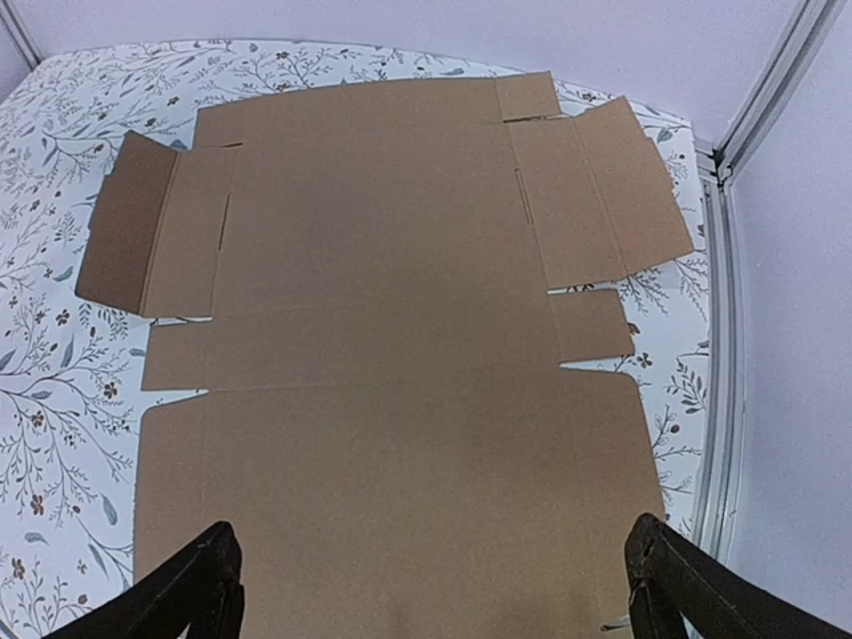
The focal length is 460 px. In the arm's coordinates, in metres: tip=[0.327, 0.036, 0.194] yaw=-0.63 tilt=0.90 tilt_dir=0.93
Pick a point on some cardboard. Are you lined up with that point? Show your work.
Cardboard: at (418, 479)
Spot straight below the gripper: (430, 536)
Offset right in the image ≈ -0.007 m
Offset up in the image ≈ 0.036 m
Image right, in the arm's axes = (cos(yaw), sin(yaw)) = (cos(-0.63), sin(-0.63)) = (0.808, -0.589)
Image up, in the arm's axes = (-sin(yaw), cos(yaw)) = (0.589, 0.808)
Move = offset right × image right + offset up × image up = -0.007 × (0.808, -0.589) + 0.036 × (0.589, 0.808) = (0.016, 0.033) m
Target = tip + move = (0.327, 0.036) + (0.016, 0.033) = (0.343, 0.069) m
Distance to move = √(0.016² + 0.033²) = 0.037 m
Lined up (within 0.02 m)? 0.037 ≥ 0.02, so no
